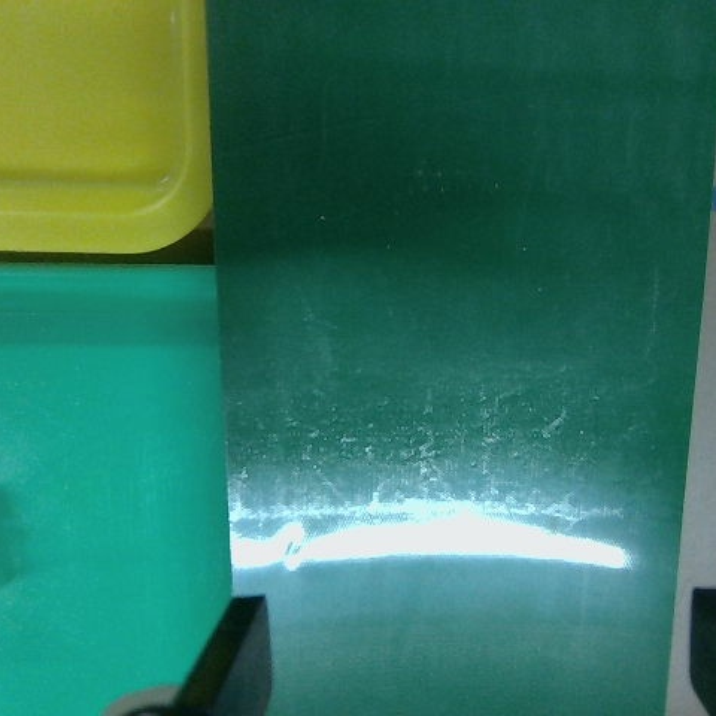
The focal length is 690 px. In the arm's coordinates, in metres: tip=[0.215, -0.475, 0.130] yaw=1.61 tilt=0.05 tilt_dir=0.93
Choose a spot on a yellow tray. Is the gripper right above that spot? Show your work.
Yellow tray: pixel (78, 100)
Spot straight below the gripper: (452, 507)
Error right in the image ≈ -0.134 m
Error up in the image ≈ 0.143 m
Image right, in the arm's axes = (cos(yaw), sin(yaw)) = (cos(1.61), sin(1.61)) = (-0.039, 0.999)
Image up, in the arm's axes = (-sin(yaw), cos(yaw)) = (-0.999, -0.039)
Move = error right × image right + error up × image up = -0.134 × (-0.039, 0.999) + 0.143 × (-0.999, -0.039) = (-0.138, -0.139) m
Goal = tip + move = (0.215, -0.475) + (-0.138, -0.139) = (0.077, -0.614) m
Length of the move = √((-0.138)² + (-0.139)²) = 0.196 m
Lined up (within 0.02 m)? 0.196 ≥ 0.02, so no
